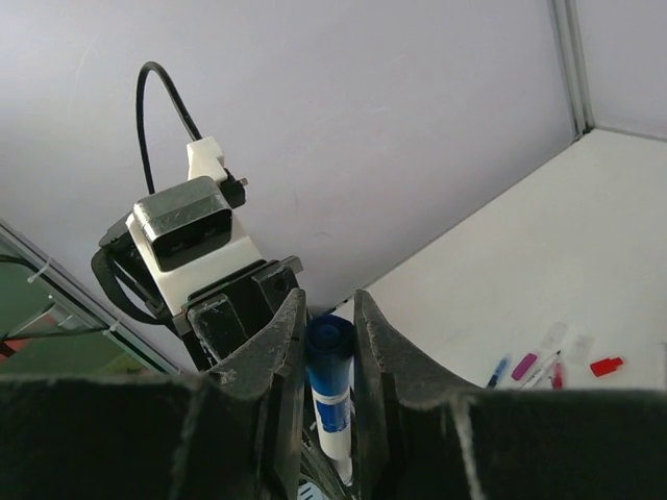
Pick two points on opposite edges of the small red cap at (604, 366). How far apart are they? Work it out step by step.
Physical size: about 3.6 cm
Endpoints: (592, 370), (622, 361)
Apparent size = sqrt((622 - 592)^2 + (370 - 361)^2) = 31 px
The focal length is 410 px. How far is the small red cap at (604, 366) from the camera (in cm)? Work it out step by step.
Depth = focal length * physical size / apparent size = 410 * 3.6 / 31 = 47.6 cm
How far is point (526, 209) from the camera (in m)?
0.760
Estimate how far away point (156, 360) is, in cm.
78.8
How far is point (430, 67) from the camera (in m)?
0.738
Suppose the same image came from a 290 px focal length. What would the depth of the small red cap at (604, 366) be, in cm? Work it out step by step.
Depth = focal length * physical size / apparent size = 290 * 3.6 / 31 = 33.7 cm
